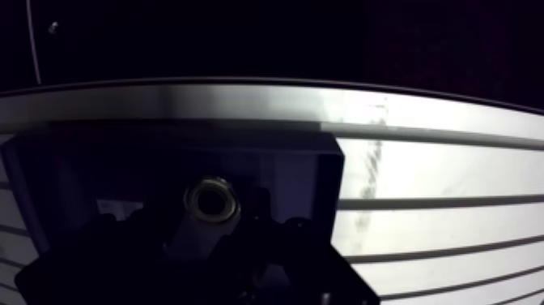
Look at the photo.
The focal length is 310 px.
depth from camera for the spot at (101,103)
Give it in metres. About 0.165 metres.
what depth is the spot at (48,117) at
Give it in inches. The spot at (48,117) sits about 6.6 inches away.
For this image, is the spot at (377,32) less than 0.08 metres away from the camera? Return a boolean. false
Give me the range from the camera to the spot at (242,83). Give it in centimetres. The spot at (242,83) sits about 16.3 centimetres away.
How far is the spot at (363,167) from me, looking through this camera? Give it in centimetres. Maybe 18.4 centimetres.
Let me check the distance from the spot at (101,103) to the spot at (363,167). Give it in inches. Close to 6.5 inches.
